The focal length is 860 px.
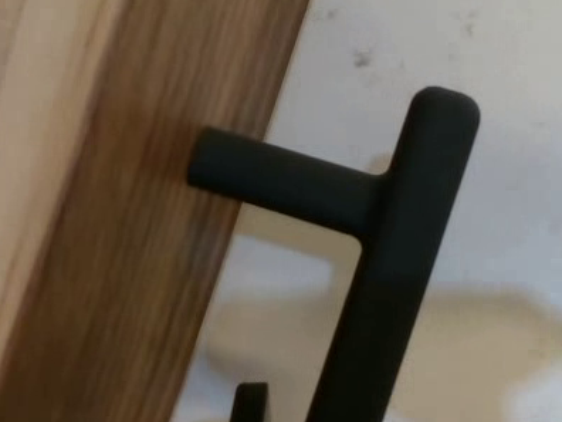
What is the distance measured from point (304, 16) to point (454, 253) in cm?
8.3

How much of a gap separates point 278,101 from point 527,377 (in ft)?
0.348

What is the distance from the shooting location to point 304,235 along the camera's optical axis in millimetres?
248

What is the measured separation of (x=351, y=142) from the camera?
250 millimetres

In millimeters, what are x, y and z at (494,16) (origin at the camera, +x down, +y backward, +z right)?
(-55, -247, 61)

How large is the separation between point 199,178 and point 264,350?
79 millimetres

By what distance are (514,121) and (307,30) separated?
0.066 metres

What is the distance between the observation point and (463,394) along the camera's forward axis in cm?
23.3

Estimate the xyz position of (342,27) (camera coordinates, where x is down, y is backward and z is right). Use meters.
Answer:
(-0.054, -0.256, 0.018)

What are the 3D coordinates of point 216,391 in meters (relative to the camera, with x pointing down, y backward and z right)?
(0.052, -0.246, -0.019)

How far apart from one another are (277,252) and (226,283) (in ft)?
0.058

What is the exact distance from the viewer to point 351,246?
0.805ft

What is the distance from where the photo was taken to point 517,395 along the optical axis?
0.230 metres

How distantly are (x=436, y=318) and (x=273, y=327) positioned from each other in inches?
1.83

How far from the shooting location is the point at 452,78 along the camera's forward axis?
0.247 m

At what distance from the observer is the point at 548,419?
0.227m

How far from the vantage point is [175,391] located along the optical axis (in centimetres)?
24.1

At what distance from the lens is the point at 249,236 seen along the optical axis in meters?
0.251
